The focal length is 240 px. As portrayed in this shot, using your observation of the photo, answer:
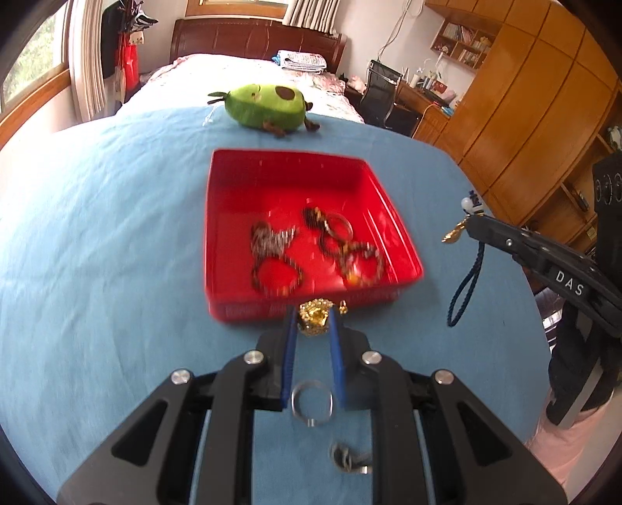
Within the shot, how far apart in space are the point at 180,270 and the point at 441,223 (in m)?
0.504

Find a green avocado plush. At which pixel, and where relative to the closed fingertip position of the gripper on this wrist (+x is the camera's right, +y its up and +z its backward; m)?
[268,106], offset (-0.091, 0.350, -0.295)

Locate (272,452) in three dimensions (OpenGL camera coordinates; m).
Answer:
(-0.042, -0.204, -0.185)

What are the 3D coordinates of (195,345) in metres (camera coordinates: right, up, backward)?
(-0.127, -0.097, -0.225)

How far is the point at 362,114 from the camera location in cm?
204.5

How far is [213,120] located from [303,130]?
0.221 metres

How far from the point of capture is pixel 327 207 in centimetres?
39.4

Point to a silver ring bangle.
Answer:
(312, 402)

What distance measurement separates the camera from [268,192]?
0.377 meters

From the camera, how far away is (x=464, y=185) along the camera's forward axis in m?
0.650

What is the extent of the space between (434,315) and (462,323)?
0.069m

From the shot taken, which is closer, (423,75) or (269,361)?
(269,361)

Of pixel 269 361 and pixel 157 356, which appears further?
pixel 157 356

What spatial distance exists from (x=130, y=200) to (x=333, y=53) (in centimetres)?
270.7

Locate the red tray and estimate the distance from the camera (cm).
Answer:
(233, 218), 33.0 cm

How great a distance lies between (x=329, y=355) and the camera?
26.2 centimetres

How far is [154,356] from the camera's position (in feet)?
0.663

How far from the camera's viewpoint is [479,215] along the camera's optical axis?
0.145 metres

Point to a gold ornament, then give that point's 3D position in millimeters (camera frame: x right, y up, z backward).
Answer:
[315, 316], at (2, -32, -128)

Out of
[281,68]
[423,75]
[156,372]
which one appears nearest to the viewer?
[156,372]

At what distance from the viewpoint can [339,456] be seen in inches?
7.38
